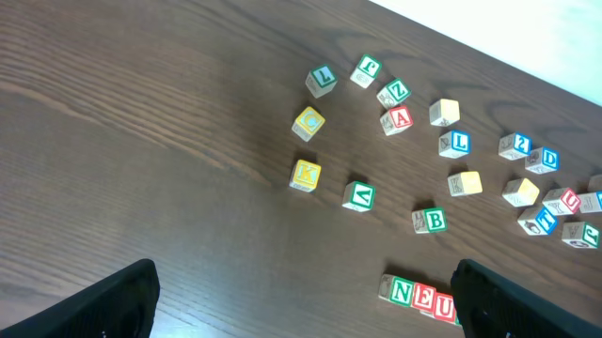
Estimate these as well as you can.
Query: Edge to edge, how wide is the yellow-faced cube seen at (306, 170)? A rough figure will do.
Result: 3 cm
